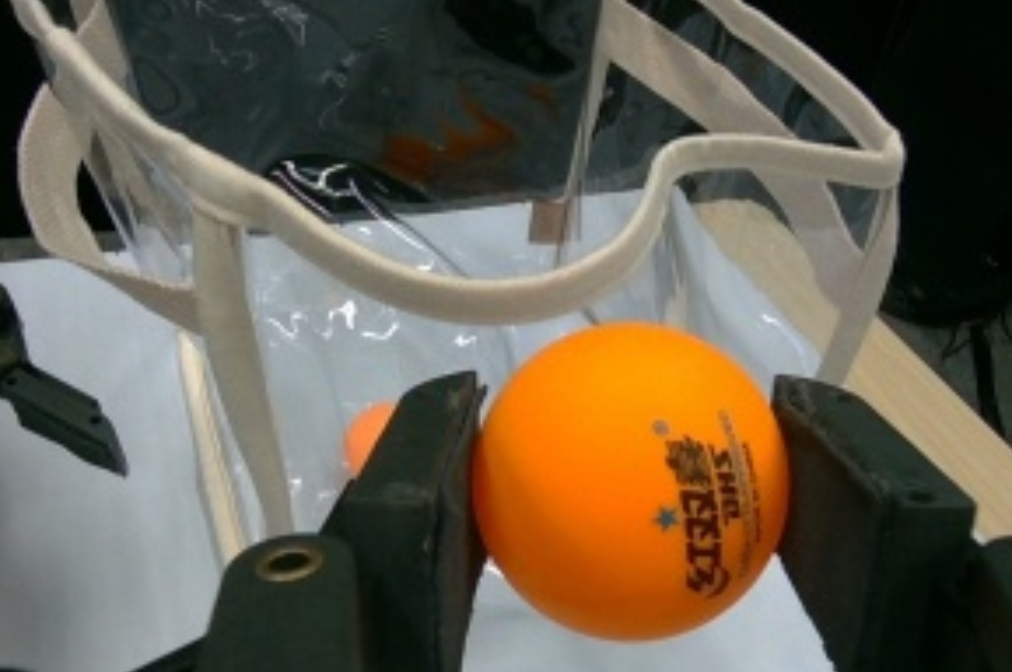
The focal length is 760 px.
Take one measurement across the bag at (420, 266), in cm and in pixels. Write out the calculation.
Physical span: about 22.5 cm
Edge pixels: (85, 266), (887, 266)
Span in the image = 887 - 85 = 802 px
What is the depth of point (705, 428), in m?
0.084
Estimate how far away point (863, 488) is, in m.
0.074
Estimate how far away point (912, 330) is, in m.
1.566
